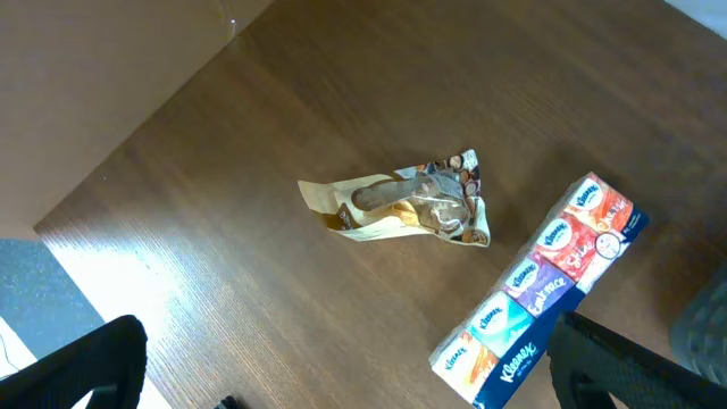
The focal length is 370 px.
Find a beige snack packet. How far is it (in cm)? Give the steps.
Pixel: (420, 200)
Opposite edges: (325, 223), (480, 197)
Apparent size = √((480 - 325)² + (223 - 197)²) = 157 px
Physical size ≈ 17.7 cm
Distance = focal length · physical size / apparent size = 370 · 17.7 / 157 = 41.7 cm
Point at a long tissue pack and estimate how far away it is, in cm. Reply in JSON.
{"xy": [483, 359], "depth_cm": 35.9}
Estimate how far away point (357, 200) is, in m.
0.430
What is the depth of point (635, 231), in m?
0.373
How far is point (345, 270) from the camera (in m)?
0.449
